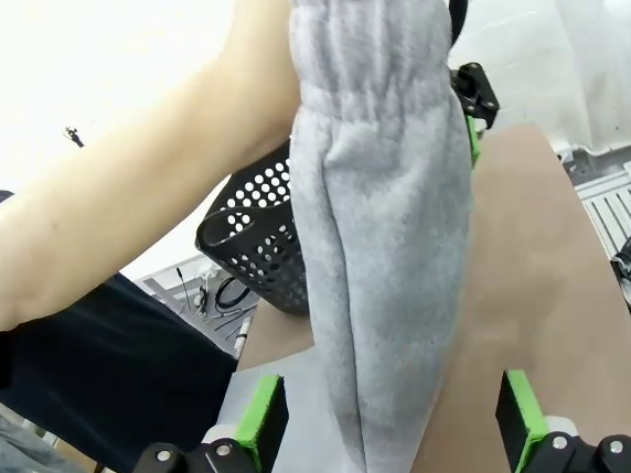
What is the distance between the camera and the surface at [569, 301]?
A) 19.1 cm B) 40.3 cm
B)

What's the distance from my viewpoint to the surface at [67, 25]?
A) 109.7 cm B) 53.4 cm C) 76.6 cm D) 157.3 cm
D)

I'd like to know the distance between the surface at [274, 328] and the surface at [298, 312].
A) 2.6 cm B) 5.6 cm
B)

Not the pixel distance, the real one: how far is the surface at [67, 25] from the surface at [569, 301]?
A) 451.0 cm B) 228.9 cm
B)

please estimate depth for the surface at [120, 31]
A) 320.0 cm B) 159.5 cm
B)

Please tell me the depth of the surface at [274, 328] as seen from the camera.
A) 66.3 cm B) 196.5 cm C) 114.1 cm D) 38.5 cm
A)

